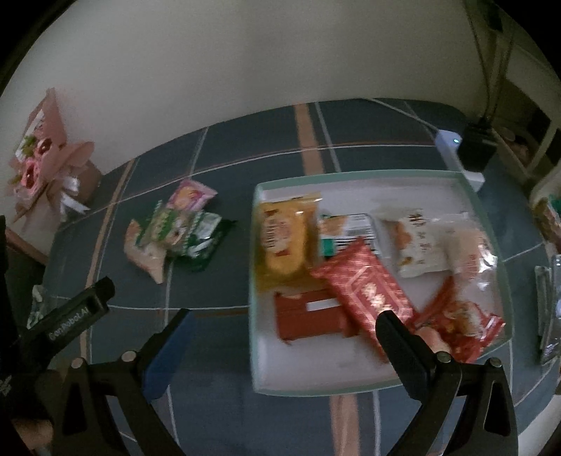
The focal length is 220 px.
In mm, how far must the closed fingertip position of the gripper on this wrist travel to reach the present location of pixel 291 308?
62

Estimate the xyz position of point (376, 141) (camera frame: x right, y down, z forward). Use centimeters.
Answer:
(14.8, -16.6, 29.1)

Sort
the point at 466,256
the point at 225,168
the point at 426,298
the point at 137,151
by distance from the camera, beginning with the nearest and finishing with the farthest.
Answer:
1. the point at 466,256
2. the point at 426,298
3. the point at 225,168
4. the point at 137,151

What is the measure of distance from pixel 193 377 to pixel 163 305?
10.1 centimetres

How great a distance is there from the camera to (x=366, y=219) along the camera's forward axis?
208 mm

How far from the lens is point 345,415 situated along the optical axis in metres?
0.154

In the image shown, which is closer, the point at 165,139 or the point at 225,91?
the point at 225,91

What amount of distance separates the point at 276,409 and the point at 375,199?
26.1cm

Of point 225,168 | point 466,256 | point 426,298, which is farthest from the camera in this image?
point 225,168

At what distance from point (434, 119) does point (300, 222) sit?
38.6 cm

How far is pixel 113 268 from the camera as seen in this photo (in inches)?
11.21

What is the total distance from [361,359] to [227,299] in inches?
6.17

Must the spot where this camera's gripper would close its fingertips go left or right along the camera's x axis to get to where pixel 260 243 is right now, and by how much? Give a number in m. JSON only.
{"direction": "left", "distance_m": 0.024}

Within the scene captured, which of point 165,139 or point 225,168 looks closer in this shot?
point 225,168

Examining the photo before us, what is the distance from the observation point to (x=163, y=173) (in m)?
0.355

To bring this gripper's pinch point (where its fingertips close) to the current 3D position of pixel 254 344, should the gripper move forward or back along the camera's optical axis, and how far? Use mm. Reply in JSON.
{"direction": "forward", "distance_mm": 51}

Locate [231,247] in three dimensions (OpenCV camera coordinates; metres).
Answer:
(-0.063, 0.002, 0.256)

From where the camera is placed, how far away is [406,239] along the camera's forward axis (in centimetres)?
19.7

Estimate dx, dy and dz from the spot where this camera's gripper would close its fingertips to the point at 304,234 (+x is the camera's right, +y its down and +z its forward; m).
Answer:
(0.018, -0.047, 0.073)

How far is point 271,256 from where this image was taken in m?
0.194

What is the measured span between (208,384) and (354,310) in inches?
6.88

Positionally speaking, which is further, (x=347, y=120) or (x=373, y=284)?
(x=347, y=120)

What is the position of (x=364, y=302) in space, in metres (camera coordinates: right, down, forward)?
(0.070, 0.049, 0.172)

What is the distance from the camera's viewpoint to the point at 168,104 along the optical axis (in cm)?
33.0

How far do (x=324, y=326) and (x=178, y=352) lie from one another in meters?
0.129

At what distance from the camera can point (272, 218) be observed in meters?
0.207

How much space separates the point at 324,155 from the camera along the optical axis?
0.960 feet
